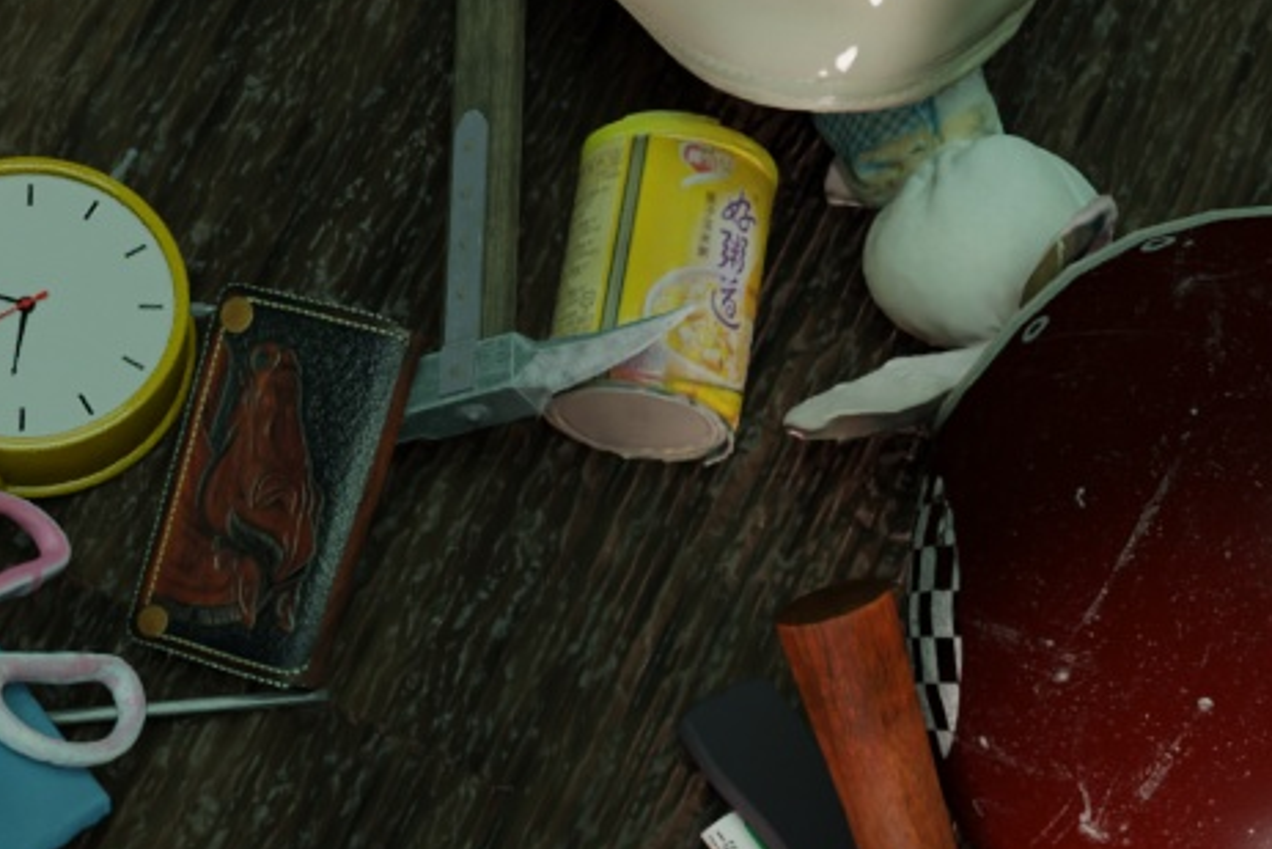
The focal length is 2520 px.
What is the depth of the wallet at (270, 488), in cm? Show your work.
Edge pixels: (326, 303), (218, 671)
Physical size: about 12.5 cm
Size in pixels = sqrt((326 - 218)^2 + (671 - 303)^2) = 384 px
Distance from the camera = focal length * physical size / size in pixels = 2520 * 12.5 / 384 = 82.0 cm
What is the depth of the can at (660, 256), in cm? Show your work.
Edge pixels: (689, 114), (631, 459)
Physical size: about 11.7 cm
Size in pixels = sqrt((689 - 631)^2 + (459 - 114)^2) = 350 px
Distance from the camera = focal length * physical size / size in pixels = 2520 * 11.7 / 350 = 84.2 cm
